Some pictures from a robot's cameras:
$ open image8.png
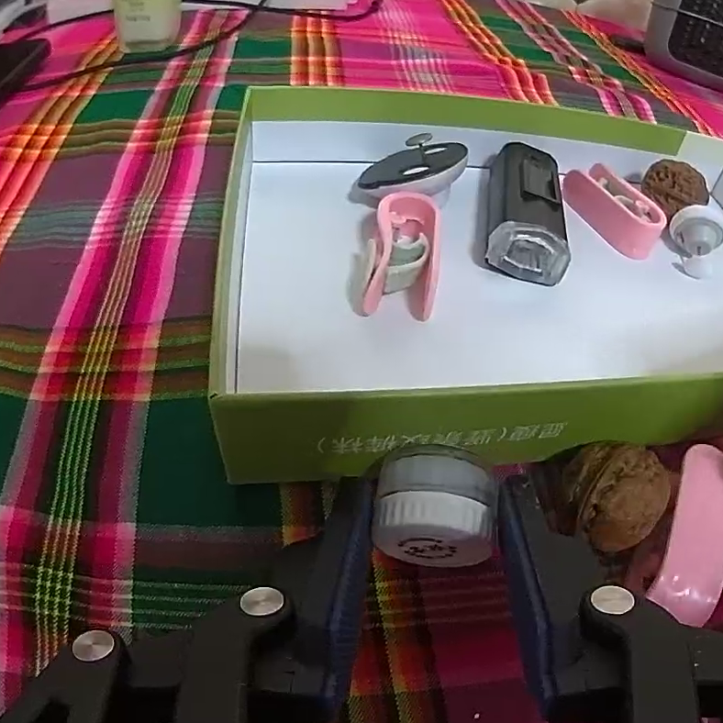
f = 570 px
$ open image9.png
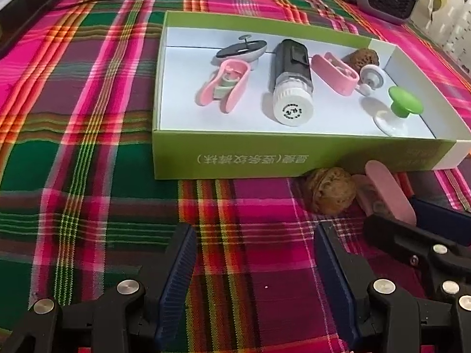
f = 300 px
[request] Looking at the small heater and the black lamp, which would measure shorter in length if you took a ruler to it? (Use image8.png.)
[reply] the black lamp
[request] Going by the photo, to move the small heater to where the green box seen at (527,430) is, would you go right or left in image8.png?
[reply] left
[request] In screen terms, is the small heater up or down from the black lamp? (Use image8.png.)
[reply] up
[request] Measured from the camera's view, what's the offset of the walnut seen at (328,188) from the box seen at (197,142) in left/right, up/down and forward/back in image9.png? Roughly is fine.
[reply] 64 mm to the right, 23 mm down, 13 mm forward
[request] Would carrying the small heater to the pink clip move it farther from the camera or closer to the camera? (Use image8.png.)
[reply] closer
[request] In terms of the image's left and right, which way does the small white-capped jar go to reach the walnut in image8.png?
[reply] right
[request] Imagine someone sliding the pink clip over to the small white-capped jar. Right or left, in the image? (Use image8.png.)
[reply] left
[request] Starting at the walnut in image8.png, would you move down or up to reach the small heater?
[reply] up
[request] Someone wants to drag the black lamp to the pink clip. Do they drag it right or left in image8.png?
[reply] right
